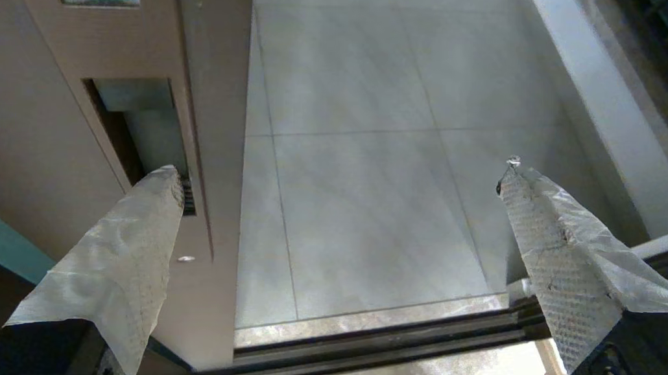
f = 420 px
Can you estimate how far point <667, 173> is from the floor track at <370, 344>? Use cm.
106.3 centimeters.
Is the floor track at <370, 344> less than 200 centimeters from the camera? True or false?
True.
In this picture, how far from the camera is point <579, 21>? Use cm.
161.5 centimeters.
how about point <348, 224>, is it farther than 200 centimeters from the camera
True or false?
False.
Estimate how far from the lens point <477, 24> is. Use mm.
1757 millimeters.
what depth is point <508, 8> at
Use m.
1.840 meters.
